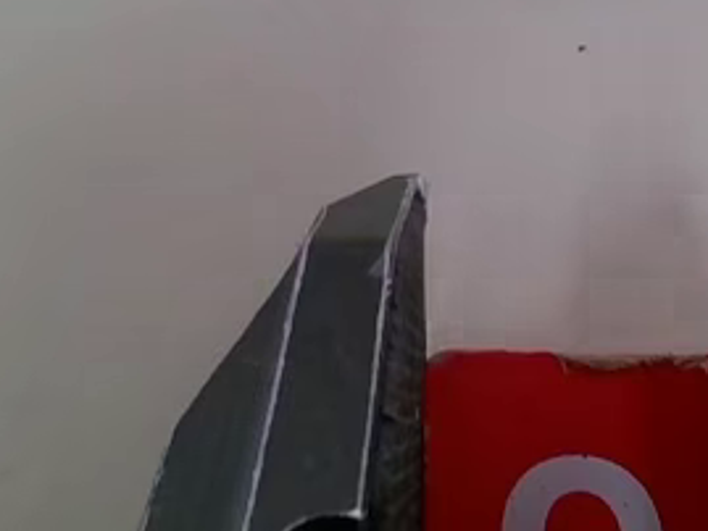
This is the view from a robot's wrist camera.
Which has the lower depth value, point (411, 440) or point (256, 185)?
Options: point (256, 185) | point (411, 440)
point (411, 440)
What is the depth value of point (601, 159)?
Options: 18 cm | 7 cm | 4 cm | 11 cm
11 cm
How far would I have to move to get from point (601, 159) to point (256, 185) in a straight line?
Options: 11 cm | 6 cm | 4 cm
4 cm
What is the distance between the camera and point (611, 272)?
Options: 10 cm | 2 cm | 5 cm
10 cm
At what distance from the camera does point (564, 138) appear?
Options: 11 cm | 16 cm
11 cm
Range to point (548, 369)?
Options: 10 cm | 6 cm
10 cm
